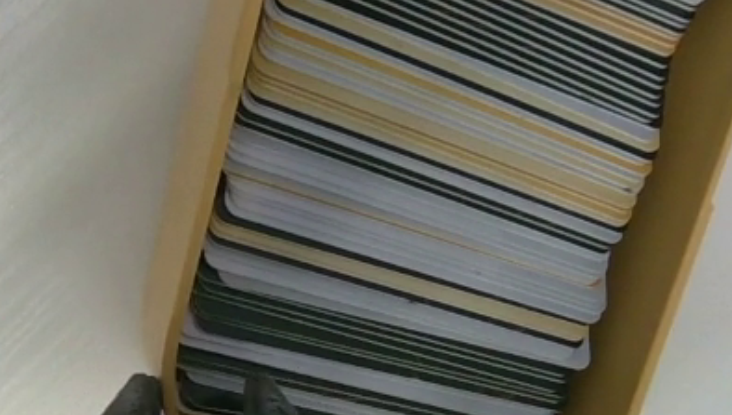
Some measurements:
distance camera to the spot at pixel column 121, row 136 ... 16.9 cm
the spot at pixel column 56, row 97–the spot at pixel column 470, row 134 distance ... 8.4 cm
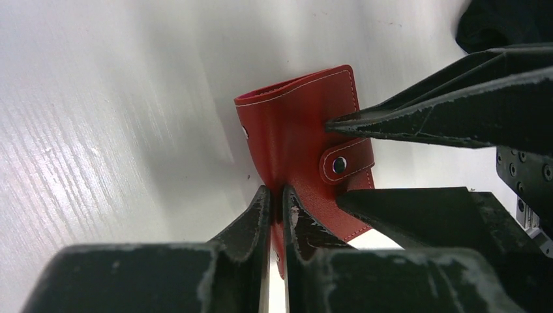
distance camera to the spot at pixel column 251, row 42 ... 14.8 cm
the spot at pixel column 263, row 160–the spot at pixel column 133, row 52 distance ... 7.7 cm
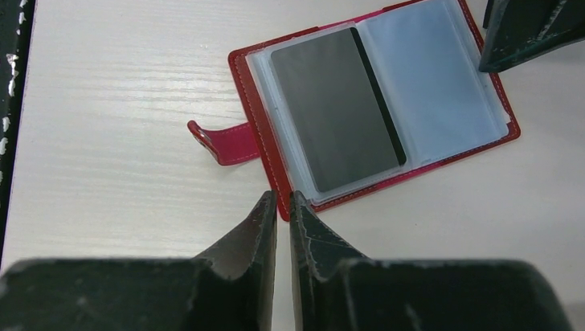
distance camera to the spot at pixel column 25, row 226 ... 18.2 cm
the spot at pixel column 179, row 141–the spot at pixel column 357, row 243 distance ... 11.7 cm
